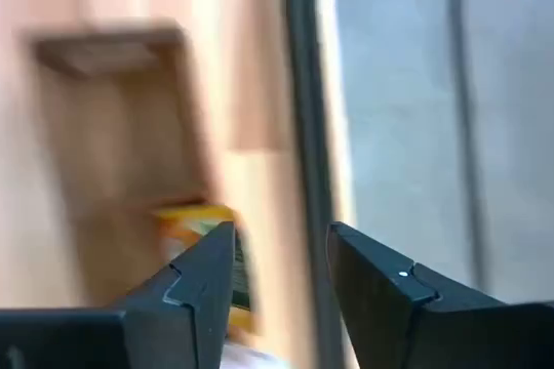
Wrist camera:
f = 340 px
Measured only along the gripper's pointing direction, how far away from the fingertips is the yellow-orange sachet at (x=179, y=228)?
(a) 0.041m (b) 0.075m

b

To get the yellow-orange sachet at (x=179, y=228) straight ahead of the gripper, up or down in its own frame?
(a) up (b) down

b

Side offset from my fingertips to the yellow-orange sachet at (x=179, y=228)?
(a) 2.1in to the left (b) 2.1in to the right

a

